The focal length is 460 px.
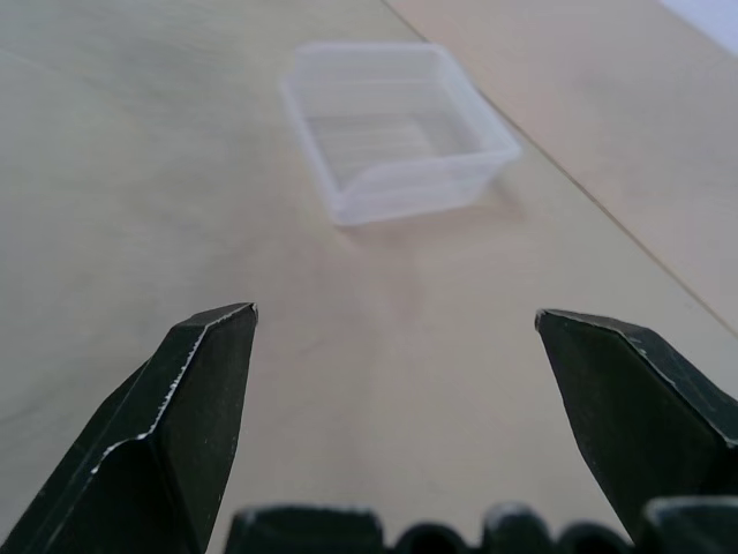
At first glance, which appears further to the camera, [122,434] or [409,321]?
[409,321]

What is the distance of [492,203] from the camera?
11.04 inches

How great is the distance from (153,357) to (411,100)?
10.67 inches

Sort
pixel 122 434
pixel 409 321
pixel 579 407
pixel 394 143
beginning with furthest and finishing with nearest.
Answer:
pixel 394 143 > pixel 409 321 > pixel 579 407 > pixel 122 434

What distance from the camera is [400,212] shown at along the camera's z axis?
0.817 feet

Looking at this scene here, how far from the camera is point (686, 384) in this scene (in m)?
0.06

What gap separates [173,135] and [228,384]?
0.687 feet

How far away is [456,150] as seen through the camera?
0.977 feet

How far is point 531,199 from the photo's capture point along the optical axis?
29.2 centimetres

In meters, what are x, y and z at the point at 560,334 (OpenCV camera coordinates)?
(0.041, 0.012, 0.093)

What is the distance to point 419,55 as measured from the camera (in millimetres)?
273

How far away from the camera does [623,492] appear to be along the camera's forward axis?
2.87 inches

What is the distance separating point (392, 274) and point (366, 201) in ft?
0.13

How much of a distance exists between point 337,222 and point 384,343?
2.81 inches

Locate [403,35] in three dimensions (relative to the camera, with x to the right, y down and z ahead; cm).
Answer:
(3.3, -19.9, 37.4)

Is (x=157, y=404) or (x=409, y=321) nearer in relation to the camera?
(x=157, y=404)

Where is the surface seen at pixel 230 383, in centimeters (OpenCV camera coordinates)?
(-2.5, 2.0, 8.4)

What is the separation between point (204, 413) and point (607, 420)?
0.219 feet

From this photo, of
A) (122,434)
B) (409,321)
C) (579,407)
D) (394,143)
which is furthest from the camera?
(394,143)

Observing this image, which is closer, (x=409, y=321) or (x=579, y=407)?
(x=579, y=407)

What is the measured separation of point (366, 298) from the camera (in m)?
0.22

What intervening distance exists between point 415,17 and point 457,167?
0.24 metres

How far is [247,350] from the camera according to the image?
98 millimetres
